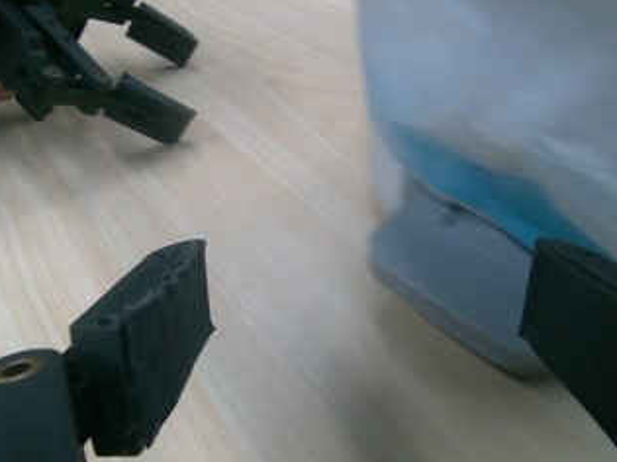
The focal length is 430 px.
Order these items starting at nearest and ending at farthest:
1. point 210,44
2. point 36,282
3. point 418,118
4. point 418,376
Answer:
1. point 418,118
2. point 418,376
3. point 36,282
4. point 210,44

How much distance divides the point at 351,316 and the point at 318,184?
0.074 meters

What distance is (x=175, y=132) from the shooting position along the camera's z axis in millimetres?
229

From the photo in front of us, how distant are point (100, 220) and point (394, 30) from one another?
16.0 centimetres

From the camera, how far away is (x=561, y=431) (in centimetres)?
13.2

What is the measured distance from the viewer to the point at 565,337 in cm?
7.9

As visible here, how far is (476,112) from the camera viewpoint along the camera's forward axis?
0.342 feet

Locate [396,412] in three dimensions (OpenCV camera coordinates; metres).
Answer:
(0.029, 0.060, 0.140)

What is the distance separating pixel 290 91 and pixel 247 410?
0.193m

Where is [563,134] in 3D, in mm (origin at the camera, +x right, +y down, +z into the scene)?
(55, -21, 90)

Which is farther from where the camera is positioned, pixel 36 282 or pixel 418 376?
pixel 36 282

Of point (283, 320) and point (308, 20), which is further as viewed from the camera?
point (308, 20)

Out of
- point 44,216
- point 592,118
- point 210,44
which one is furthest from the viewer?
point 210,44

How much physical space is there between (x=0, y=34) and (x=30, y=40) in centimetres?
1.5

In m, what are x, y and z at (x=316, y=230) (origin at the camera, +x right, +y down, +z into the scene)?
(0.004, 0.000, 0.193)

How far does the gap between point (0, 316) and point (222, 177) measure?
0.110 metres

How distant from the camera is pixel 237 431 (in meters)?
0.140

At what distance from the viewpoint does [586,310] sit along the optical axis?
0.243 feet

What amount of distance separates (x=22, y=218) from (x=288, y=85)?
0.165m

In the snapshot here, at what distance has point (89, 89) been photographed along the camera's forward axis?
0.200m

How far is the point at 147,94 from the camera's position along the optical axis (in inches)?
8.31

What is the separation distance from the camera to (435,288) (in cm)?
14.8

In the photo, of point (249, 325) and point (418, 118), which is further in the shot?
point (249, 325)
